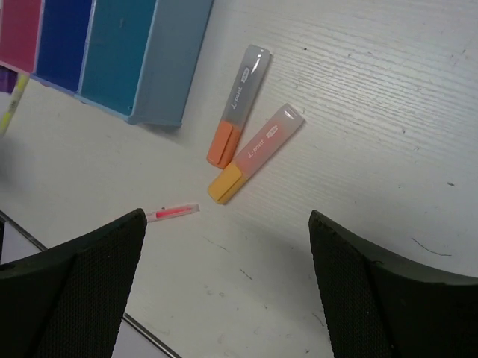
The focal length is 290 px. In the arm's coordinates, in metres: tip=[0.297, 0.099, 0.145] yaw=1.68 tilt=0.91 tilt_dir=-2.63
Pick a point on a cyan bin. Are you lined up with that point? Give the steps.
Cyan bin: pixel (123, 53)
Where the gripper would land if lowered straight down: (296, 192)
Offset right in the picture ≈ -0.176 m
Offset up in the picture ≈ 0.139 m
Picture right, in the arm's axes = (cos(yaw), sin(yaw)) = (cos(1.68), sin(1.68)) = (-0.109, 0.994)
Picture up, in the arm's axes = (-sin(yaw), cos(yaw)) = (-0.994, -0.109)
Move = offset right * picture right + offset up * picture up = -0.176 * (-0.109, 0.994) + 0.139 * (-0.994, -0.109) = (-0.119, -0.190) m
Goal = tip + move = (0.297, 0.099) + (-0.119, -0.190) = (0.178, -0.091) m
Distance to move = sqrt((-0.119)^2 + (-0.190)^2) = 0.224 m
Lined up (within 0.02 m)? 0.224 >= 0.02, so no
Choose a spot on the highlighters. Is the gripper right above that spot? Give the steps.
Highlighters: pixel (239, 104)
Where the gripper would land if lowered straight down: (296, 192)
Offset right in the picture ≈ -0.052 m
Offset up in the picture ≈ 0.081 m
Picture right, in the arm's axes = (cos(yaw), sin(yaw)) = (cos(1.68), sin(1.68)) = (-0.109, 0.994)
Picture up, in the arm's axes = (-sin(yaw), cos(yaw)) = (-0.994, -0.109)
Move = offset right * picture right + offset up * picture up = -0.052 * (-0.109, 0.994) + 0.081 * (-0.994, -0.109) = (-0.075, -0.061) m
Goal = tip + move = (0.297, 0.099) + (-0.075, -0.061) = (0.222, 0.038) m
Distance to move = sqrt((-0.075)^2 + (-0.061)^2) = 0.097 m
Lined up (within 0.02 m)? 0.097 >= 0.02, so no
